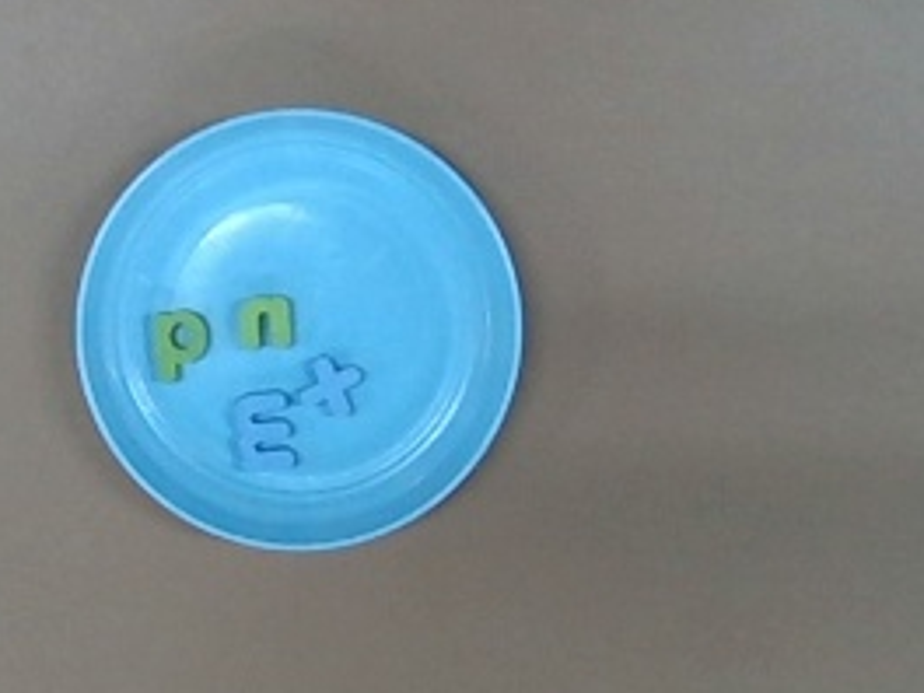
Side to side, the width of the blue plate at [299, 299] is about 0.199 m.
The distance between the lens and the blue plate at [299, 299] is 0.629 m.
